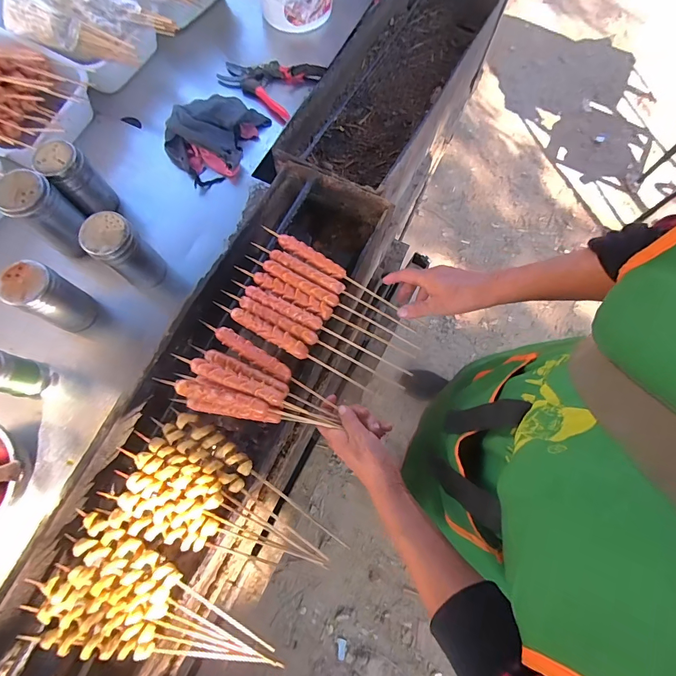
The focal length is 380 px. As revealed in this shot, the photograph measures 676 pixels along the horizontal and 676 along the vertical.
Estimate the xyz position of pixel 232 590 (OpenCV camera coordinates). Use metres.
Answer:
(-0.185, 0.445, 0.671)

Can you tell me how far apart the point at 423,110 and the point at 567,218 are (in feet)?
3.337

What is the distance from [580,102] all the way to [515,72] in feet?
0.981

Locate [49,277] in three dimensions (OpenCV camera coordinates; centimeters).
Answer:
(-36.8, -7.7, 48.4)

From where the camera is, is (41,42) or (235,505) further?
(41,42)

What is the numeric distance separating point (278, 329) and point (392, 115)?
1.684 ft

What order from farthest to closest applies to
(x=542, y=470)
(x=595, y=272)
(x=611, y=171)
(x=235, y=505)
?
(x=611, y=171)
(x=235, y=505)
(x=595, y=272)
(x=542, y=470)

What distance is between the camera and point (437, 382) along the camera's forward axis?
1.276m

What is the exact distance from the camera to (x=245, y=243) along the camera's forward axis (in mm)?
578

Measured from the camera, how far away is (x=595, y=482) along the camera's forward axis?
0.222m

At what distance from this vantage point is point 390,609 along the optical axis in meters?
1.108

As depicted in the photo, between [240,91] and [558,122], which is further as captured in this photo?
[558,122]

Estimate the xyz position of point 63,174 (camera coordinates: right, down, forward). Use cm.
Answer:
(-38.0, -22.6, 52.6)

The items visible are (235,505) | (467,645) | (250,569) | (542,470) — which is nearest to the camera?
(542,470)

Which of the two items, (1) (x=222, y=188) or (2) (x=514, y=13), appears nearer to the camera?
(1) (x=222, y=188)

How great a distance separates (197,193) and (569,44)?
1.978 meters

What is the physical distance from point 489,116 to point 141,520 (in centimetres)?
184.6

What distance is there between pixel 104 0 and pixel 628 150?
5.889 feet

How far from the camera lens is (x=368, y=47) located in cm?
76.8

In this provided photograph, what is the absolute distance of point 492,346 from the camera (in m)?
1.334

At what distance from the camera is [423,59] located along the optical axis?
30.13 inches

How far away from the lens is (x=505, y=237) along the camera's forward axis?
4.768ft

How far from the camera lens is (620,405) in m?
0.235
